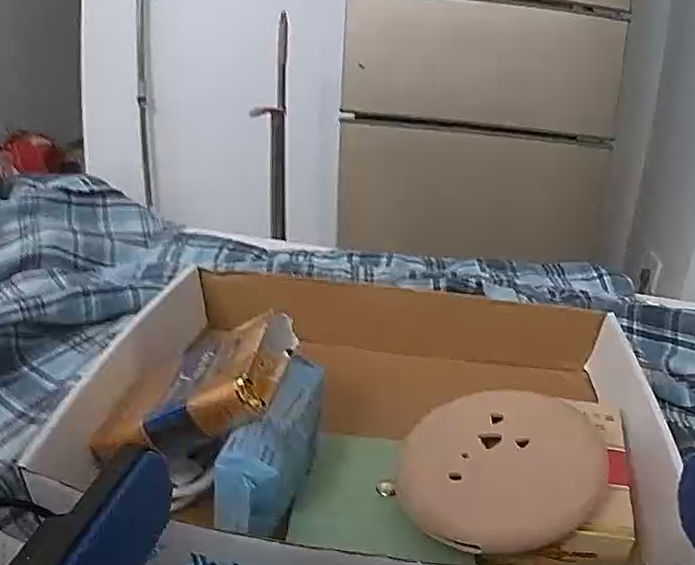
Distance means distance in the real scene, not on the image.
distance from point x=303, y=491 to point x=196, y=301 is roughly 0.147 m
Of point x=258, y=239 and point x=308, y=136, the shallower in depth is point x=258, y=239.
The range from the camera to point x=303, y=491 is 0.236 m.
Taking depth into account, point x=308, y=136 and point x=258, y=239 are 1.223 m apart.
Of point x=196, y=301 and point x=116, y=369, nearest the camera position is point x=116, y=369.
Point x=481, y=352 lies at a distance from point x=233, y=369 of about 0.166 m.
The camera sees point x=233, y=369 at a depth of 0.221 m.
